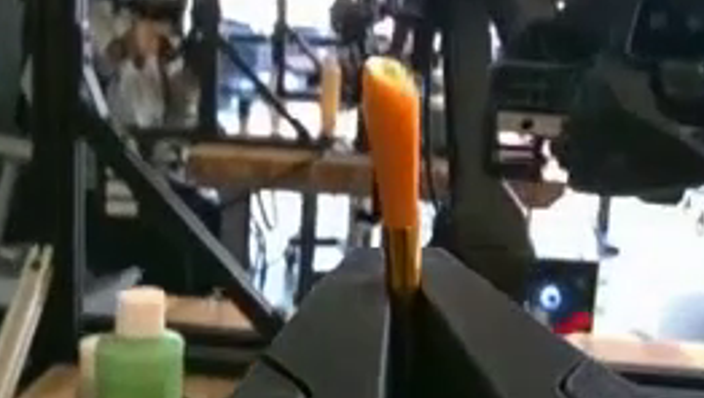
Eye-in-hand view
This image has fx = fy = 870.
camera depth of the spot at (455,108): 73.3 cm
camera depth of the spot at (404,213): 9.5 cm
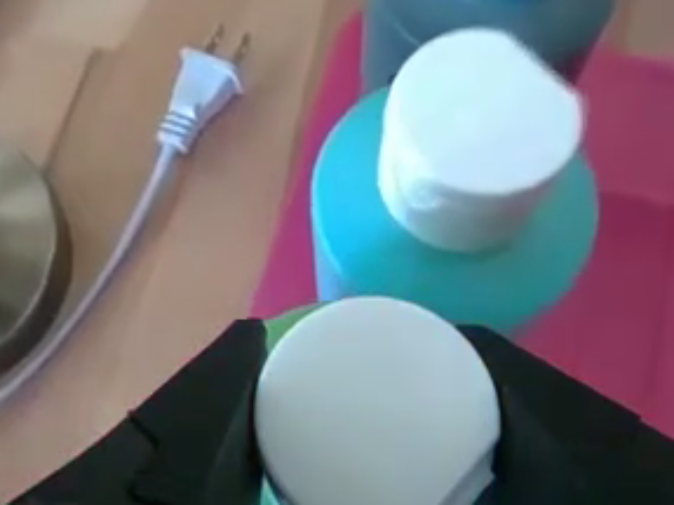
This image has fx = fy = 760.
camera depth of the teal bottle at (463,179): 10.2 cm
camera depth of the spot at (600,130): 25.7 cm
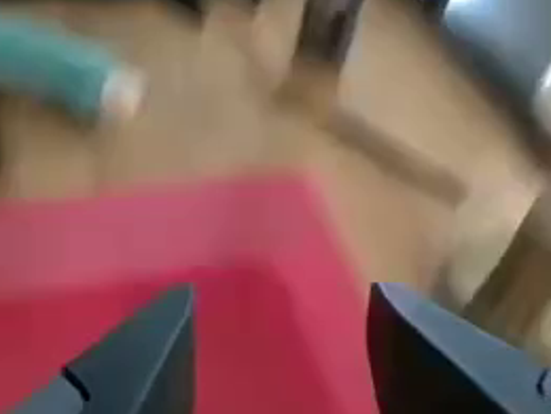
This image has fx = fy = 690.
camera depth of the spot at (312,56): 61.7 cm
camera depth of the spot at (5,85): 52.6 cm
